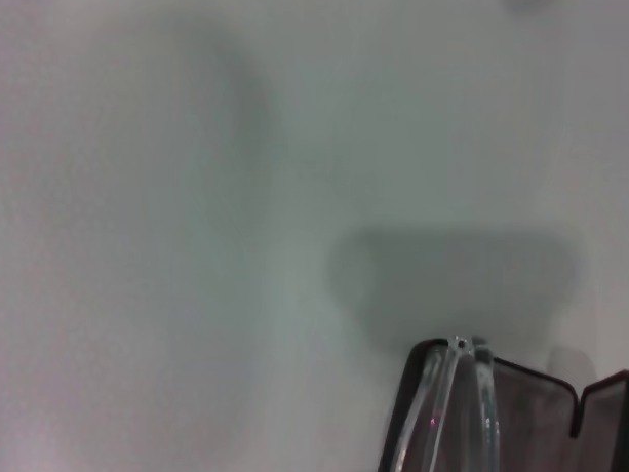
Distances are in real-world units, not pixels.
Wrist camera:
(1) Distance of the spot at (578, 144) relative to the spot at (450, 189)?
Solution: 5.7cm
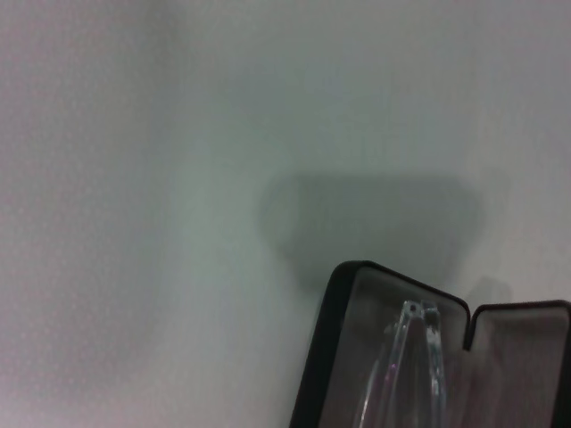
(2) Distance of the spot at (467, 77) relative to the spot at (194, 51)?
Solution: 11.1cm
